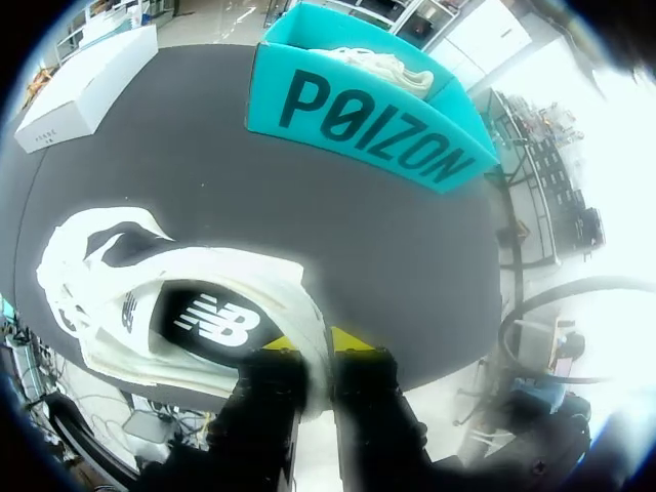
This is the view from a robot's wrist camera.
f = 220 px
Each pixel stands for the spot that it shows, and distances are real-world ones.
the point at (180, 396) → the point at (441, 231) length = 514 mm
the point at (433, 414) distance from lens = 1167 mm
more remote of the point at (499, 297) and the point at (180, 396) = The point at (499, 297)
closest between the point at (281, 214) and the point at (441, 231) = The point at (281, 214)
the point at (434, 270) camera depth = 355 mm
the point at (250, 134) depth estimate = 284 mm
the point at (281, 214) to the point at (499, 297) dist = 605 mm
